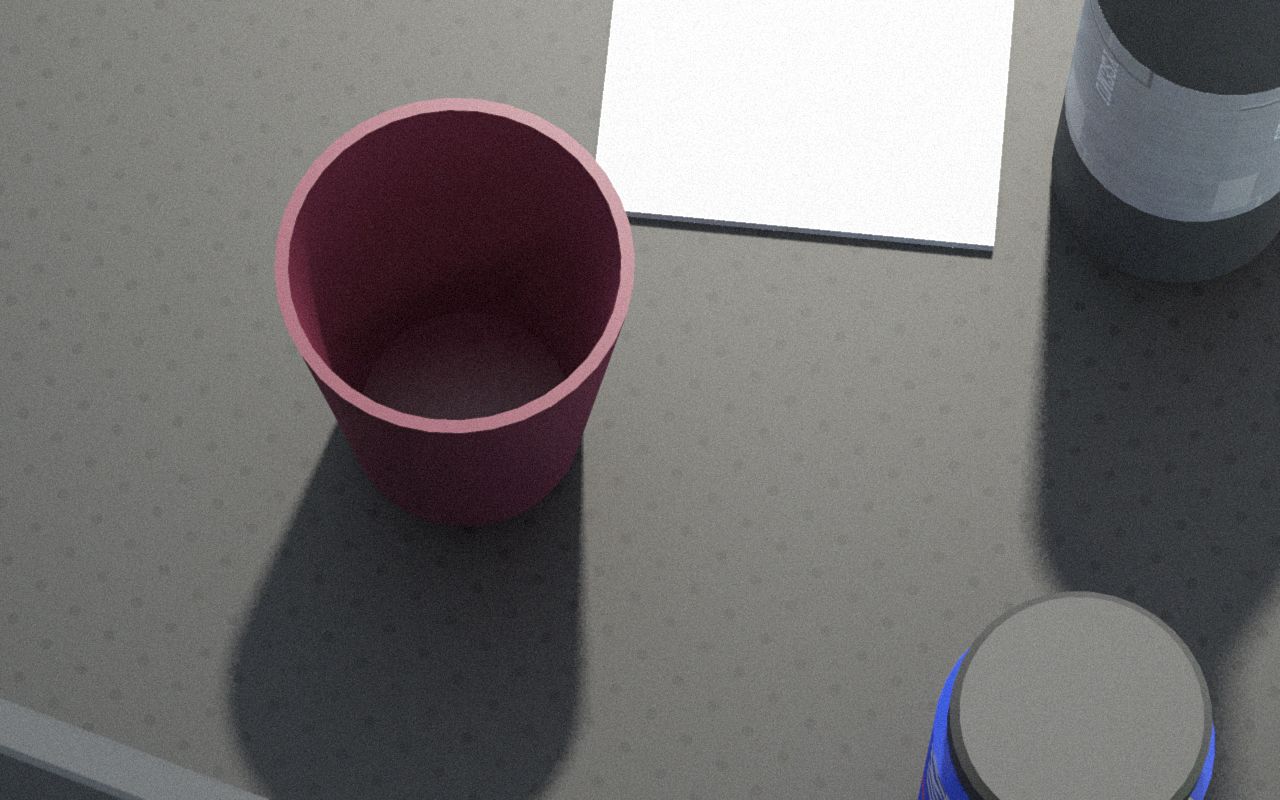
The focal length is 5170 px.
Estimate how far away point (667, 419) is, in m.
1.247
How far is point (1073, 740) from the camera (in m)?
1.117
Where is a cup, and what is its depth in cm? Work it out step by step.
Pixel: (457, 300)
Endpoints: (318, 384), (626, 216)
Size in the image = sqrt((626 - 318)^2 + (384 - 216)^2) = 351 px
Physical size: about 7.9 cm
Distance from the camera = focal length * physical size / size in the image = 5170 * 7.9 / 351 = 116.4 cm
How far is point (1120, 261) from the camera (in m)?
1.257
